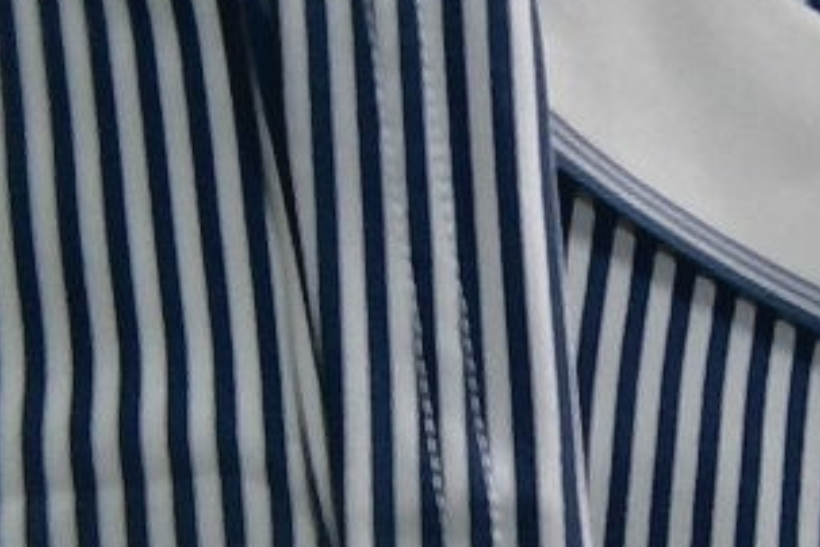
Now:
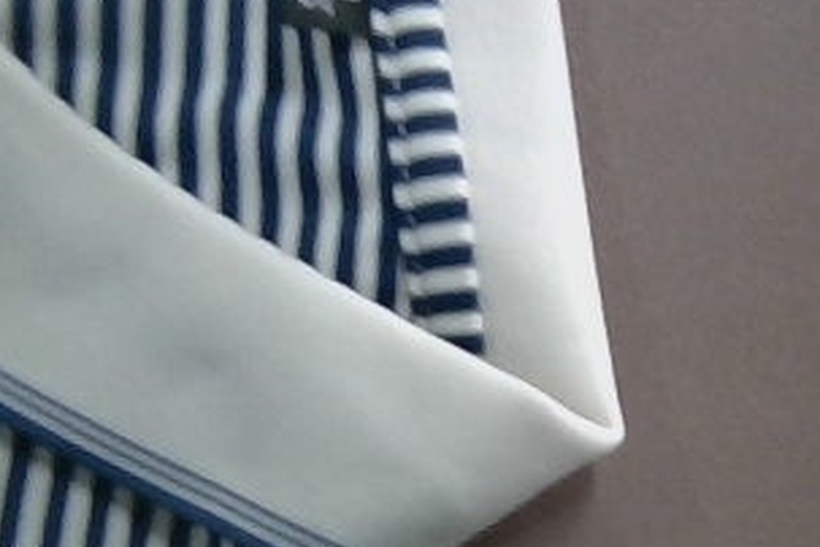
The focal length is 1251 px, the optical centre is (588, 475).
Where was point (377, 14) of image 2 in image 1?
out of view
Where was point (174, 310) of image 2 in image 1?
out of view
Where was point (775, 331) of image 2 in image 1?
out of view
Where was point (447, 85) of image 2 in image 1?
out of view
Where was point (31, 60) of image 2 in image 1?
out of view
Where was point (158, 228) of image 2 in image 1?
out of view
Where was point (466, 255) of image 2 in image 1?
out of view
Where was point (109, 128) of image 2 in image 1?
out of view
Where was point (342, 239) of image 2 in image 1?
out of view
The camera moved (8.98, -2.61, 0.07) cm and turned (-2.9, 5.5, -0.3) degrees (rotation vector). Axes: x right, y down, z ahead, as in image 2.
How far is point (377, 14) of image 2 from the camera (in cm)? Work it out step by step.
In image 1: out of view, so can't triangulate
Estimated depth ≈ 18.8 cm
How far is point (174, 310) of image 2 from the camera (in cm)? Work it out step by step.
In image 1: out of view, so can't triangulate
Estimated depth ≈ 18.1 cm
